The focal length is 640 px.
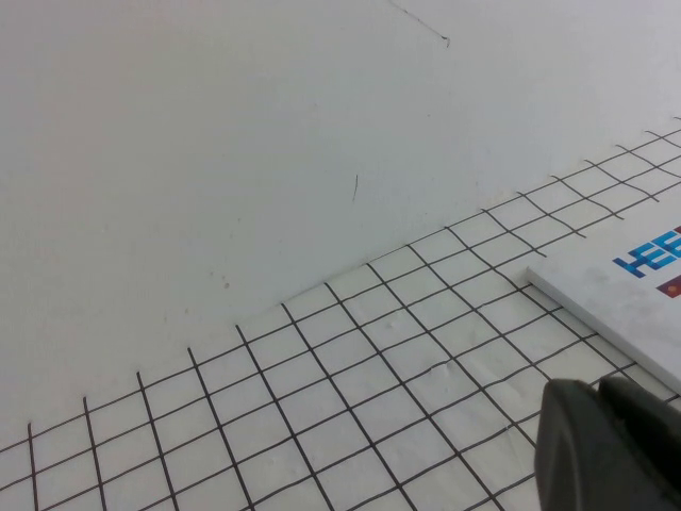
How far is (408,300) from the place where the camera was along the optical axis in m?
0.623

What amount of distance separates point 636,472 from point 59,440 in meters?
0.574

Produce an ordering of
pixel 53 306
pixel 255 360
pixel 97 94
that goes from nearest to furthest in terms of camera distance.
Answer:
pixel 97 94 → pixel 53 306 → pixel 255 360

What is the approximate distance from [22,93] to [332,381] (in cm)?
32.5

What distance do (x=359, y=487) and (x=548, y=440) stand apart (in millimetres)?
388

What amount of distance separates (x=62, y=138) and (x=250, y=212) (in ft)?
0.553

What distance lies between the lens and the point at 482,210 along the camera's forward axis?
0.708 m

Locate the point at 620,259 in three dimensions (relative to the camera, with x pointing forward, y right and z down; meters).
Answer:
(0.594, 0.261, -0.004)

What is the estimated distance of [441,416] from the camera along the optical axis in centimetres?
50.7

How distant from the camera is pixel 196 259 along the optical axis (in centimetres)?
57.6

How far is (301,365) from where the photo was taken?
0.580 meters

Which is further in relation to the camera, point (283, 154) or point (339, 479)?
point (283, 154)

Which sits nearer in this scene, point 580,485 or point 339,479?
point 580,485

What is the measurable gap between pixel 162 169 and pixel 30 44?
0.427 ft

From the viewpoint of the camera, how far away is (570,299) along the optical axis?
0.565m

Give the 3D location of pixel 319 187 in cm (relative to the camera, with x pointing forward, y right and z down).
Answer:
(59.7, -1.6, -7.1)

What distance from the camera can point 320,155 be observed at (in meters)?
0.579

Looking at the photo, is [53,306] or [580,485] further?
[53,306]

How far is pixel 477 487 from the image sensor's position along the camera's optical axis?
1.486 feet

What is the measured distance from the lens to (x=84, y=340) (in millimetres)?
566

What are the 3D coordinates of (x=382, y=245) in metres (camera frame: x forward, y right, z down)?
(0.668, 0.048, -0.019)

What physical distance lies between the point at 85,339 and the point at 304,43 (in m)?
0.315

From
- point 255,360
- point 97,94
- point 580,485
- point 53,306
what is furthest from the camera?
point 255,360
